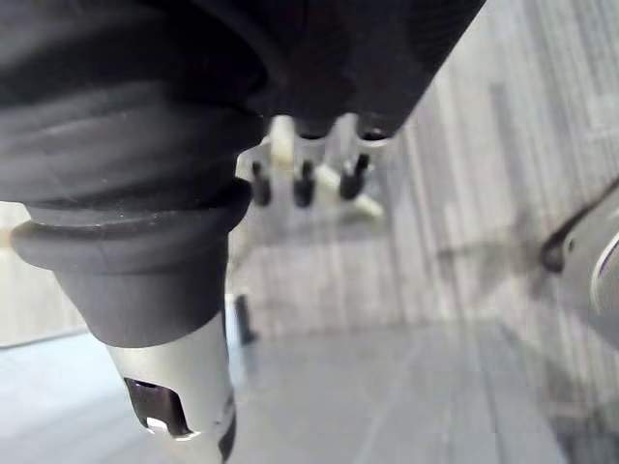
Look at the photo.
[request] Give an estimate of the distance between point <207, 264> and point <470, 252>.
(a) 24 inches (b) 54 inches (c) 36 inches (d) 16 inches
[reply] a
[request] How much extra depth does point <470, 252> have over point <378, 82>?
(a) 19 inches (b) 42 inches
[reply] a
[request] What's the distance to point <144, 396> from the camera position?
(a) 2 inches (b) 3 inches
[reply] b
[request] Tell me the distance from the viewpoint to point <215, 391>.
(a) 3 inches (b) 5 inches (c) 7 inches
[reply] a
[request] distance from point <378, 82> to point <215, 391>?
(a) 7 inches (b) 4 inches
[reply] b
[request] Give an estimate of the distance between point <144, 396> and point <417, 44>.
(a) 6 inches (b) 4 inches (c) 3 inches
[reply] b
